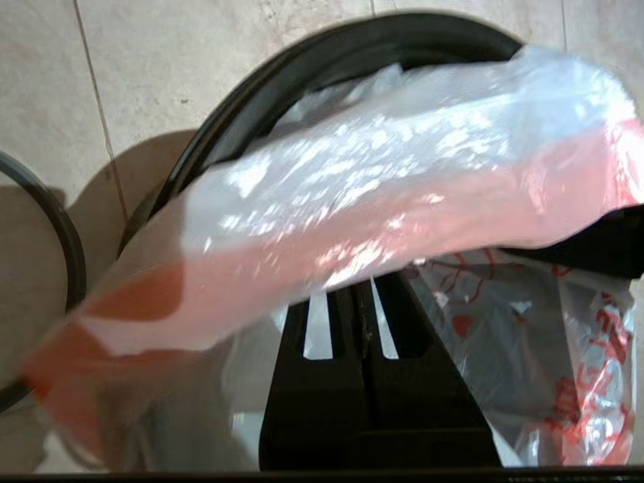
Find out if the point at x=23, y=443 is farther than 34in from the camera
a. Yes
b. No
b
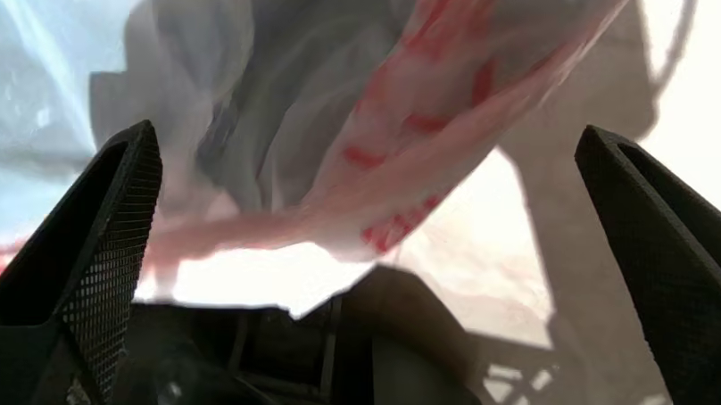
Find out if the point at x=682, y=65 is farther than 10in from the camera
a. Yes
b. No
a
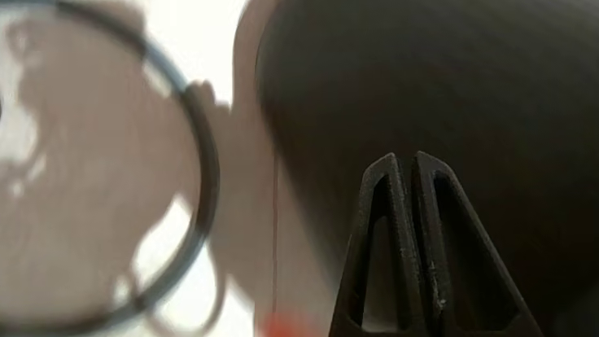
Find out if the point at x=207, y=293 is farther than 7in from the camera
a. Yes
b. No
a
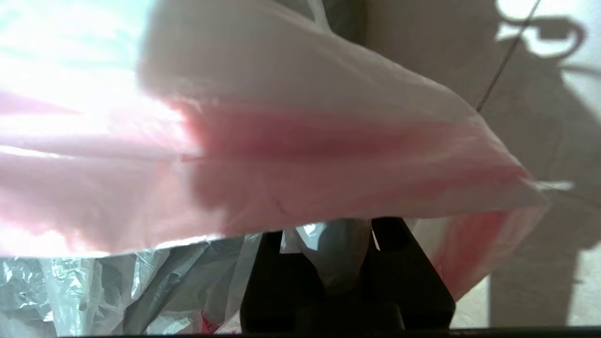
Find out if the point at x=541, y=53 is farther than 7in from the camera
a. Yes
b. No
a
